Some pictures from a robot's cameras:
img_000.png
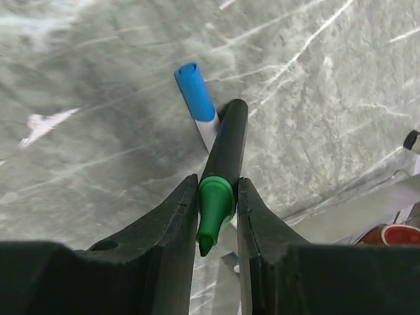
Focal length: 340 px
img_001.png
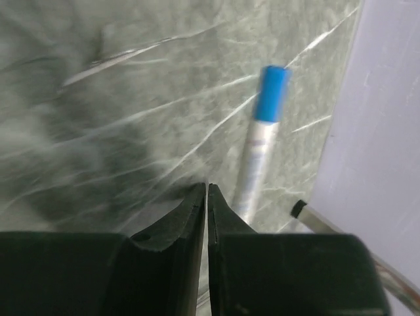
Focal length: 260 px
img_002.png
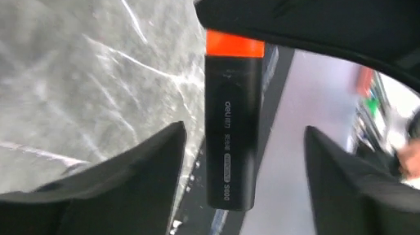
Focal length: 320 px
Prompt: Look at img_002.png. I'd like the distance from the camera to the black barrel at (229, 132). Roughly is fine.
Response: Approximately 6 inches

